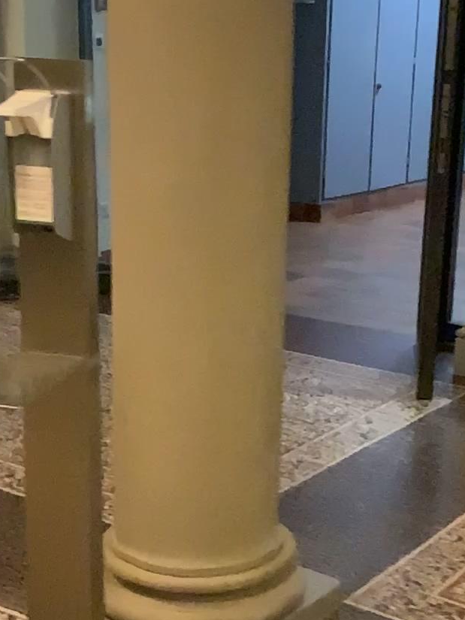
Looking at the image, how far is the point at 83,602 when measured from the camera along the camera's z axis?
2.25 m

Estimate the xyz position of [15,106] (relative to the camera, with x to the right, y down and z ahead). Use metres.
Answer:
(-0.35, -0.33, 2.00)

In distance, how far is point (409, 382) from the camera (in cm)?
474

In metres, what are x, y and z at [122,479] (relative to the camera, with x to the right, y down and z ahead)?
(-0.25, 0.38, 2.72)

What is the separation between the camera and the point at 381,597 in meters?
3.03

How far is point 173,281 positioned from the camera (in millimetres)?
2588

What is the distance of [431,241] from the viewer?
4.85 meters

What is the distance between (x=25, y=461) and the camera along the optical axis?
2.21 meters

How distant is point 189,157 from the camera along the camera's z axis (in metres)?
2.51

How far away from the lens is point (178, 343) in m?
2.62

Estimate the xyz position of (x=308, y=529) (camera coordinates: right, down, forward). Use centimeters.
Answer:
(22, 63, 345)

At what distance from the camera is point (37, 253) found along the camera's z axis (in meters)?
2.07
